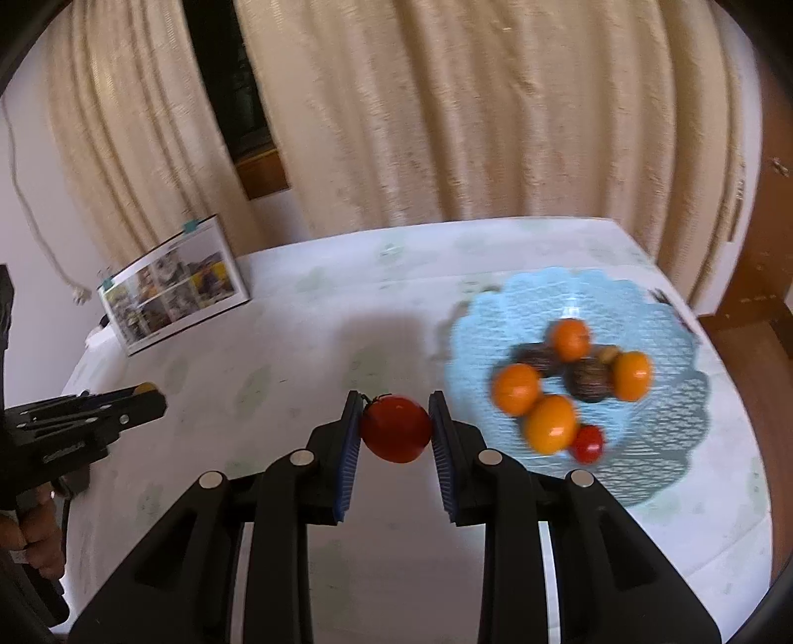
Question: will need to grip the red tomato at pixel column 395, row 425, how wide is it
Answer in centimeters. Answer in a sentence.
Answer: The width across the red tomato at pixel column 395, row 425 works out to 2.7cm.

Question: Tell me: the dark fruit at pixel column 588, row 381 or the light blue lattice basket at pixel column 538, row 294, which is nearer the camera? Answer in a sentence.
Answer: Comparing the dark fruit at pixel column 588, row 381 with the light blue lattice basket at pixel column 538, row 294, the nearer to the camera is the dark fruit.

